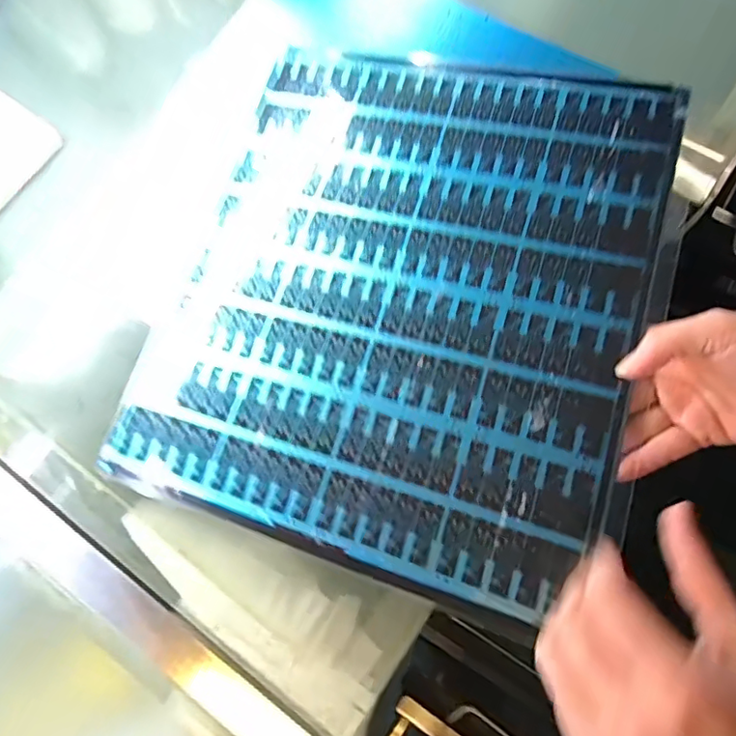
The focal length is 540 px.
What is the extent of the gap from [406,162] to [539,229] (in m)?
0.120

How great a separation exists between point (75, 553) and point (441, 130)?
40.9cm

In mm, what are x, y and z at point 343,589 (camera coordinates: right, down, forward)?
(-15, 153, 400)

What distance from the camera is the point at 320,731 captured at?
387 mm

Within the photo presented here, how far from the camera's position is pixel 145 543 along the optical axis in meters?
0.421

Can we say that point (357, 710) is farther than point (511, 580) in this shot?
Yes

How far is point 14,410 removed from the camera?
453mm

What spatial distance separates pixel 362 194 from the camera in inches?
16.45

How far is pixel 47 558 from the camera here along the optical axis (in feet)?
1.388

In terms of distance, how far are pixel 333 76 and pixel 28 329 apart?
322mm

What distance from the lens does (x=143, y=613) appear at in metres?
0.408

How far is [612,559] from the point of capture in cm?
24.1

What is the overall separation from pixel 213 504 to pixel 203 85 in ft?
1.173

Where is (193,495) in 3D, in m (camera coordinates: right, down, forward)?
(-0.117, 0.086, 0.400)

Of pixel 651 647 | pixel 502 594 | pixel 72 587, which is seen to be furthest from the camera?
pixel 72 587

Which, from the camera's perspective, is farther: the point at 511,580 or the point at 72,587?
the point at 72,587

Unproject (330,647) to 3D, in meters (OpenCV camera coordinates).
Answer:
(-0.023, 0.188, 0.394)

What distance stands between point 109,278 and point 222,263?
9.8cm

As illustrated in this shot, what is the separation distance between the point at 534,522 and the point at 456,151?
0.892ft

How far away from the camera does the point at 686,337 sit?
279mm

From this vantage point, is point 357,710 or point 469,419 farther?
point 357,710

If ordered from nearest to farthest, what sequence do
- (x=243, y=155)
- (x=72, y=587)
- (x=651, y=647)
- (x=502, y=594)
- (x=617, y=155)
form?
(x=651, y=647) → (x=502, y=594) → (x=617, y=155) → (x=72, y=587) → (x=243, y=155)

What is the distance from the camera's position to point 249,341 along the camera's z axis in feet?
1.361
